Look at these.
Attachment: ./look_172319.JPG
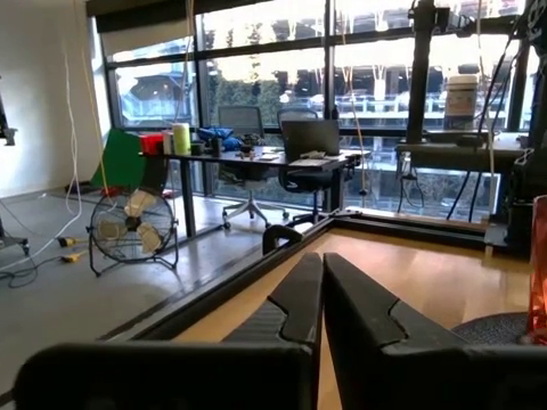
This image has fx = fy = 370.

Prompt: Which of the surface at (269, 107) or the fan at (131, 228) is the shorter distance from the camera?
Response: fan at (131, 228)

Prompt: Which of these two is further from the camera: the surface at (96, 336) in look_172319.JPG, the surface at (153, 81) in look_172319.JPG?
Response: surface at (153, 81) in look_172319.JPG

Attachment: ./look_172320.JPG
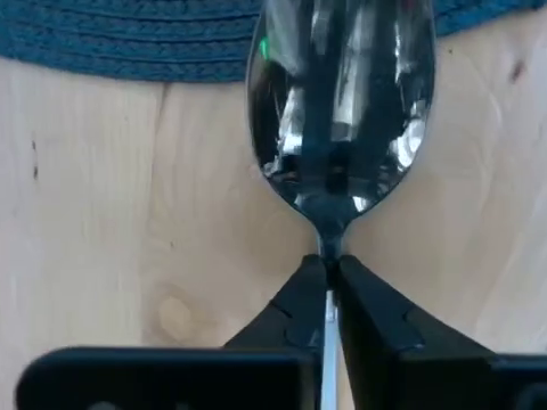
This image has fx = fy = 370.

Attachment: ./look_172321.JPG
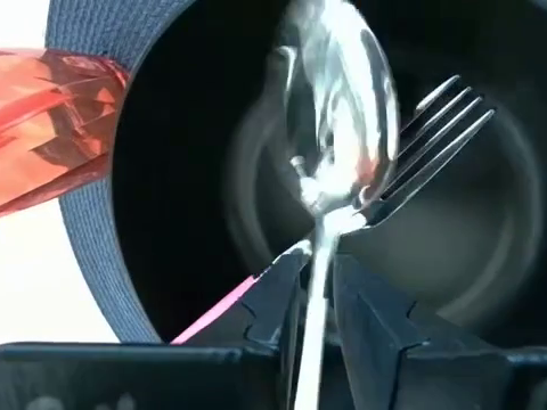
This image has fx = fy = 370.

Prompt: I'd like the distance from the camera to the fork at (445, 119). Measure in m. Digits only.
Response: 0.13

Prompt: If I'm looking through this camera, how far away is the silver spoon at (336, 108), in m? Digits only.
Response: 0.09

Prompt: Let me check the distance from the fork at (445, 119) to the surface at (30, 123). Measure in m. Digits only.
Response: 0.16

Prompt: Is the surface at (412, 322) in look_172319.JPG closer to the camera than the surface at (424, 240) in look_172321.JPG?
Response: Yes

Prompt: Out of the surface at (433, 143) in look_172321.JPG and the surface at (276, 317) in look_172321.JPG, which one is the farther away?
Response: surface at (433, 143) in look_172321.JPG

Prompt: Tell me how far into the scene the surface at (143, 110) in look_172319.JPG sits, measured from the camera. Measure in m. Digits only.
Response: 4.28

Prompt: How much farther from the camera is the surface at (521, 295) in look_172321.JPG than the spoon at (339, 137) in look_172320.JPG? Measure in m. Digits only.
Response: 0.05

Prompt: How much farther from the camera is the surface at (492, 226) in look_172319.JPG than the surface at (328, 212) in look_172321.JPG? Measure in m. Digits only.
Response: 0.62

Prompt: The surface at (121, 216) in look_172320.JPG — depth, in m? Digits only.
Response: 0.10

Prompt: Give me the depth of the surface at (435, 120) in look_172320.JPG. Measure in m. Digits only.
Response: 0.09

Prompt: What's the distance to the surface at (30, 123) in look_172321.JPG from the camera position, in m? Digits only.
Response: 0.15

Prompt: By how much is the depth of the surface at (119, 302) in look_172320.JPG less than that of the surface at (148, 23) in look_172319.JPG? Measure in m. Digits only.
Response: 3.79

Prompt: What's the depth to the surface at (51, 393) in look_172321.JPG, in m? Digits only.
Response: 0.04

